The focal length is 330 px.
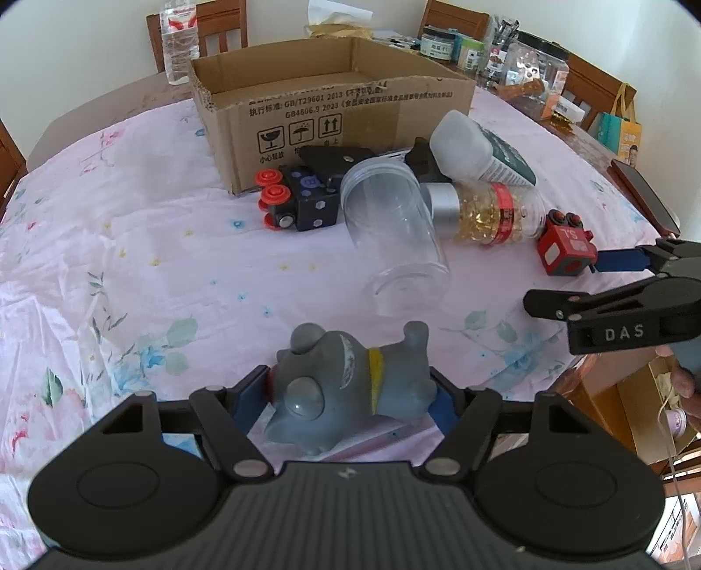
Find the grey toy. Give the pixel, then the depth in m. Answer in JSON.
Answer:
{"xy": [351, 386], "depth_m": 0.114}

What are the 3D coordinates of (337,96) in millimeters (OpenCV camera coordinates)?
(-7, -146, 209)

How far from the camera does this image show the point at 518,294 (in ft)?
0.659

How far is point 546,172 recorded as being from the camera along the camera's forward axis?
30.7cm

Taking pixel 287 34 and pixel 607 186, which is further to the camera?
pixel 287 34

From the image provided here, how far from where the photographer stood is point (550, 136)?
37.9 cm

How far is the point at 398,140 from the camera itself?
0.893 ft

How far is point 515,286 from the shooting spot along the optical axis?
20.4cm

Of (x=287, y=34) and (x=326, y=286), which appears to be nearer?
(x=326, y=286)

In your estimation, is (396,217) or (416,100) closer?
(396,217)

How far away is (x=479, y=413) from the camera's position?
0.264ft

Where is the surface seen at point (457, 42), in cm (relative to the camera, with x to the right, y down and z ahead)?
(24.1, -55.0, 52.4)

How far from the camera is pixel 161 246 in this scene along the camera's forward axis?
203 mm

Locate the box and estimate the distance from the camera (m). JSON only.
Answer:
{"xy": [333, 101], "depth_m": 0.211}

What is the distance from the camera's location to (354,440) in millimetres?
141

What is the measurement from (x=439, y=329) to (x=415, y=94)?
0.200 metres

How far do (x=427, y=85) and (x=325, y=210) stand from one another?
6.04 inches

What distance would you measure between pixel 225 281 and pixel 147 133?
0.893ft

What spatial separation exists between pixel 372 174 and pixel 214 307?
122mm
